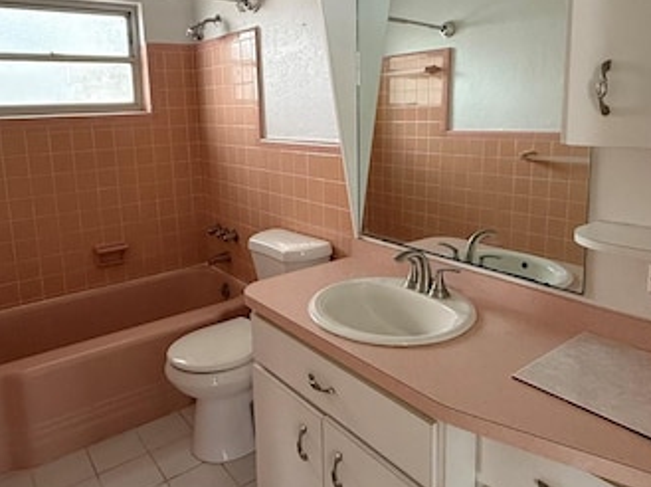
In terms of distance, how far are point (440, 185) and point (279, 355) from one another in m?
0.77

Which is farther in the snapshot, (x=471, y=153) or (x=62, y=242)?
(x=62, y=242)

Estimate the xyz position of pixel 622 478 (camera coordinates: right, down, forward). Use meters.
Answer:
(0.50, 0.39, 0.91)

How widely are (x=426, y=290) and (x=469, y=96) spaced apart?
634 mm

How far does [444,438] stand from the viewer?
1.14m

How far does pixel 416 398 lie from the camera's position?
44.4 inches

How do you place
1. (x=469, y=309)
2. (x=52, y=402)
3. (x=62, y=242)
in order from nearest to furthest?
(x=469, y=309) < (x=52, y=402) < (x=62, y=242)

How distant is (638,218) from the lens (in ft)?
3.96

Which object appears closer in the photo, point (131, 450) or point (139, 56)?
point (131, 450)

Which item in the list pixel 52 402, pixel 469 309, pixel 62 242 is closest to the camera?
pixel 469 309

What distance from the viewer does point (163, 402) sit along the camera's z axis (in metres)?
2.52

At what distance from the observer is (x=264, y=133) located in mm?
2456

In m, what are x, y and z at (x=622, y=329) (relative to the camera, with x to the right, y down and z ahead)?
(0.74, 0.20, 1.29)

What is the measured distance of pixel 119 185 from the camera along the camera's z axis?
9.40 feet

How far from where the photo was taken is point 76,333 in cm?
287

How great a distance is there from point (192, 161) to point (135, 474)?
175 cm

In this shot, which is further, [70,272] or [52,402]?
[70,272]

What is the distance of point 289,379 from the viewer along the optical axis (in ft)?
5.19

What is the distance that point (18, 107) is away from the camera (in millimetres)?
2558

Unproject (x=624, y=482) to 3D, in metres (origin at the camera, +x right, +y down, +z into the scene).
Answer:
(0.51, 0.39, 0.91)

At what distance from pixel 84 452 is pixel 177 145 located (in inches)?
67.0

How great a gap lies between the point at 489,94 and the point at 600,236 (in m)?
0.54

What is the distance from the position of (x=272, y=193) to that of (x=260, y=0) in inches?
37.3
